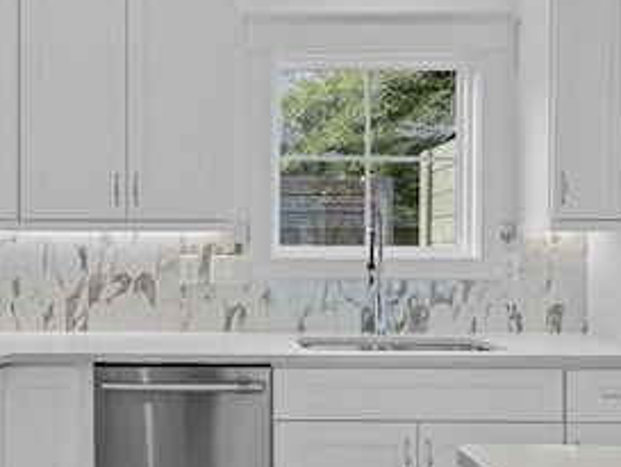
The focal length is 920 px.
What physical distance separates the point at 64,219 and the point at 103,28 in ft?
2.39

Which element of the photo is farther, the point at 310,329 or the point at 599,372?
the point at 310,329

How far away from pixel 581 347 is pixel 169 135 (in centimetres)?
169

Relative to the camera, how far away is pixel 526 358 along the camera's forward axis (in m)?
3.19

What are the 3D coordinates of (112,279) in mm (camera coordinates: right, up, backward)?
(-816, -187, -3712)

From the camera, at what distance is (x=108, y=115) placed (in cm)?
340

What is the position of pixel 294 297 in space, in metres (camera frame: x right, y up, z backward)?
(-0.07, -0.27, -3.83)

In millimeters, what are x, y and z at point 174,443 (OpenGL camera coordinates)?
(-467, -716, -3082)

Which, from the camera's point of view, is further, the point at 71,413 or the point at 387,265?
the point at 387,265

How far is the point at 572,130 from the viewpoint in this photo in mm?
3581

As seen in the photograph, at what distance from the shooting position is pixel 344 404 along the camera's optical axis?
3.17m

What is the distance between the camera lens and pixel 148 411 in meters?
3.08

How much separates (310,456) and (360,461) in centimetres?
17

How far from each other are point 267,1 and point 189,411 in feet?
5.76

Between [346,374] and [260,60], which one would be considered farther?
[260,60]

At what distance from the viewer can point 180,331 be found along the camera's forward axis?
12.3 ft

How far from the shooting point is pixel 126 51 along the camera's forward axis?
11.2 feet

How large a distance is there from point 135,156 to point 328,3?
1085 millimetres

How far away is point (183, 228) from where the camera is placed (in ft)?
11.4

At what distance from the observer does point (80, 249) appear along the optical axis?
370cm

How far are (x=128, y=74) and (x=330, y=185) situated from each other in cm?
102
